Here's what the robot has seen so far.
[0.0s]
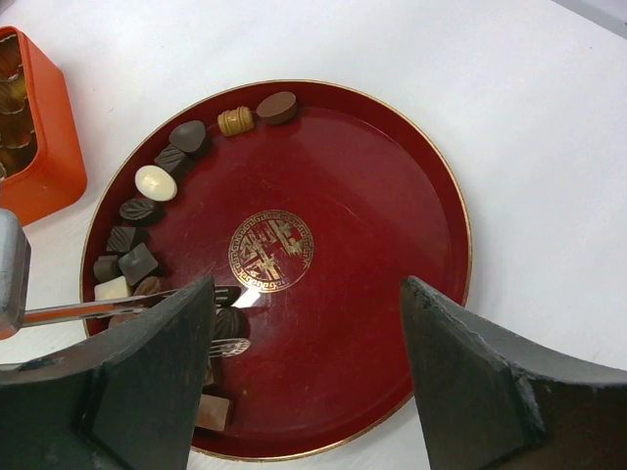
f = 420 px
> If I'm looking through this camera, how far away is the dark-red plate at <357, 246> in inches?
13.0 in from the camera.
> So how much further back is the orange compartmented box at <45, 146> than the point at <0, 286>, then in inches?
I'd say 8.7 in.
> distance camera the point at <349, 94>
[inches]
Close to 14.2 in.
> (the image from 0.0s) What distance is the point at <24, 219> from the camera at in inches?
Around 15.0 in.
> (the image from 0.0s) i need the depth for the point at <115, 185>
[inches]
That's 14.2 in.
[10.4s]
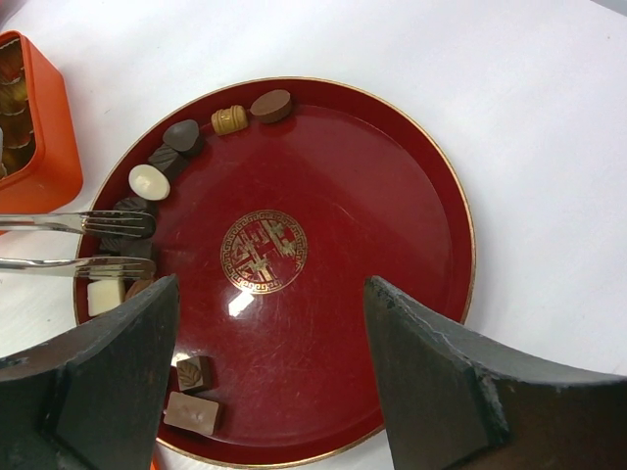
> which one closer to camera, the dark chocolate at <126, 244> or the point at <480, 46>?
Should be the dark chocolate at <126, 244>.
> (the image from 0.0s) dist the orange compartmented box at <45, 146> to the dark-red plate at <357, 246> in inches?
Just about 10.7 in.
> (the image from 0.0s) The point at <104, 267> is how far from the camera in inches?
Roughly 13.1 in.
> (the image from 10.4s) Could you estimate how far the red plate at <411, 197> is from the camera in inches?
Estimated at 13.0 in.
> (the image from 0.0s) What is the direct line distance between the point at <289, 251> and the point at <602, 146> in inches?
Around 10.4 in, point to point.
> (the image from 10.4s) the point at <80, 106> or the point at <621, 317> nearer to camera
Should be the point at <621, 317>.
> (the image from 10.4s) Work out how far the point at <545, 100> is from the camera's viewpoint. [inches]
The camera is 13.9 in from the point at <545, 100>.
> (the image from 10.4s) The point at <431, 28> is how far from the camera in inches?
It's roughly 15.6 in from the lens.
